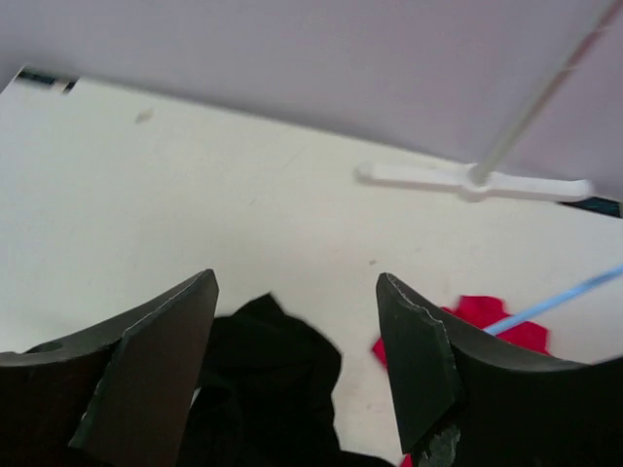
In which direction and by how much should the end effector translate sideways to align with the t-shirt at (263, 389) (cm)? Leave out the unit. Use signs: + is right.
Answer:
-5.2
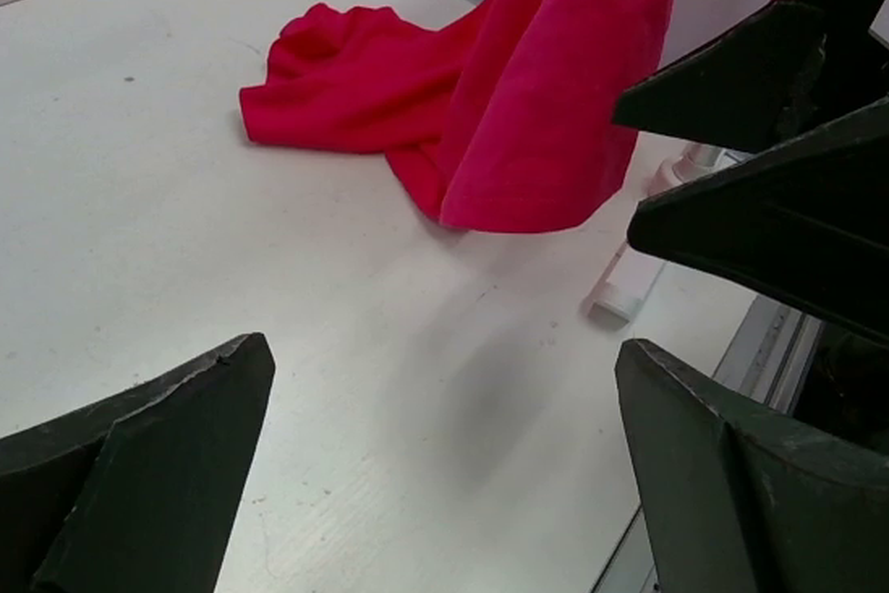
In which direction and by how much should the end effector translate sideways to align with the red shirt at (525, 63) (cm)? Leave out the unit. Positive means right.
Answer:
2.9
